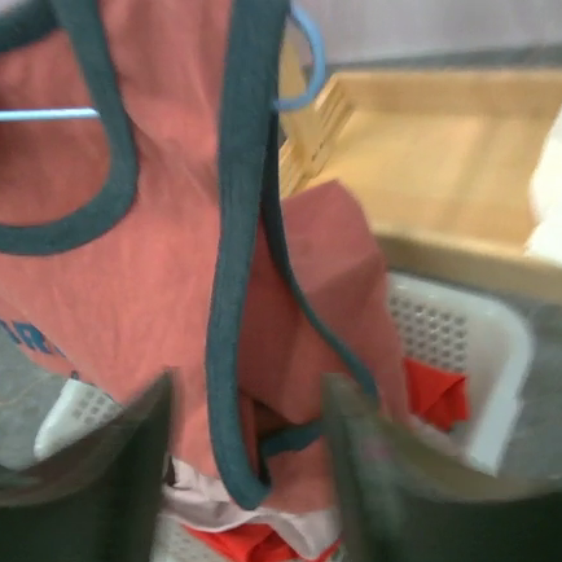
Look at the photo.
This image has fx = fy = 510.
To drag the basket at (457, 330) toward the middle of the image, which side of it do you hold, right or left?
left
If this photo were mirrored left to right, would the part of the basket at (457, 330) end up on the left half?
yes
